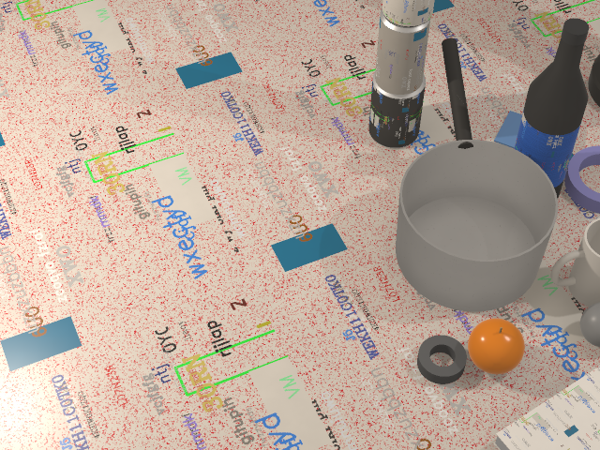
For this image, determine the depth of the bottle.
a: 5.0 metres
b: 2.6 metres
c: 1.4 metres
Answer: c
How about the roll of tape located at (446, 348), does it exceed 0.028 metres across?
a: Yes
b: No
Answer: a
What is the distance between the camera and the roll of tape located at (446, 348)?
a: 2.2 metres
b: 1.4 metres
Answer: b
